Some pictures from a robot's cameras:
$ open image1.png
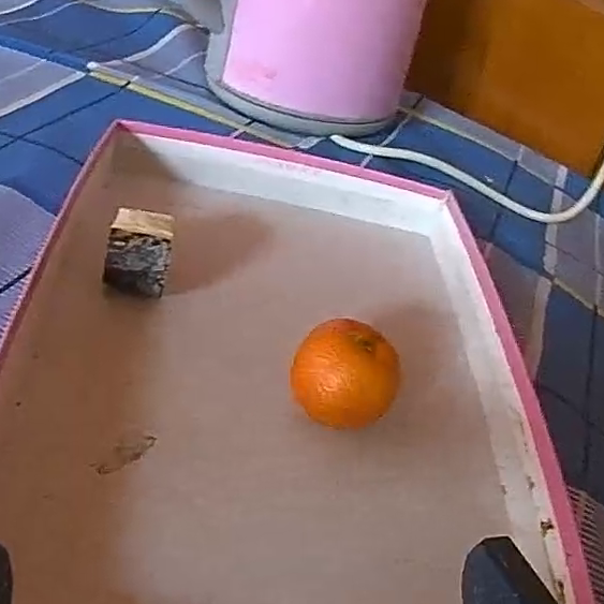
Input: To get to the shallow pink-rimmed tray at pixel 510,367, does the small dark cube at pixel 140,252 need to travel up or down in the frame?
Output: down
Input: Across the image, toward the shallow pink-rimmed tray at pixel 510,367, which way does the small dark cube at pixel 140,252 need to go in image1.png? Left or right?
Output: right
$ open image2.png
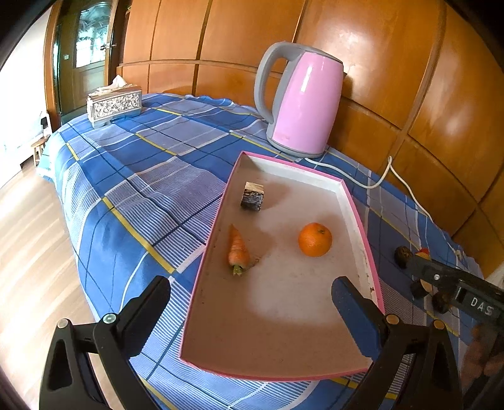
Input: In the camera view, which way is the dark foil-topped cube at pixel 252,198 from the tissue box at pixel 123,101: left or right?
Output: right
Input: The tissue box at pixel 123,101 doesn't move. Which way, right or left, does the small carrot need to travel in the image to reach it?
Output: left
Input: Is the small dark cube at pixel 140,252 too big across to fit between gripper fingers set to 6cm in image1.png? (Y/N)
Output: N.
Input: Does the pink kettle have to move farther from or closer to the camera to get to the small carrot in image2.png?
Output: closer
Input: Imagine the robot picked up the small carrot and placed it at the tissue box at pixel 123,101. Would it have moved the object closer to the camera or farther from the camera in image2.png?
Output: farther
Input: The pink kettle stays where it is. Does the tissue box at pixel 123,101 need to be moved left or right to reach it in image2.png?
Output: right
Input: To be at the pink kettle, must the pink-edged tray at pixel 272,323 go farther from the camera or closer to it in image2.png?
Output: farther
